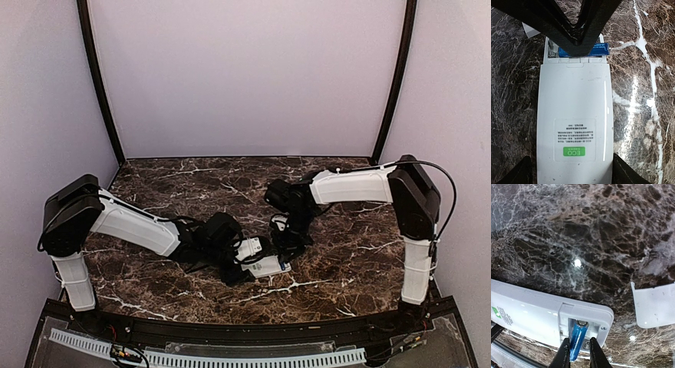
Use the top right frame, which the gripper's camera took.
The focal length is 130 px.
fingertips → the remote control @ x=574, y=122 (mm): 34
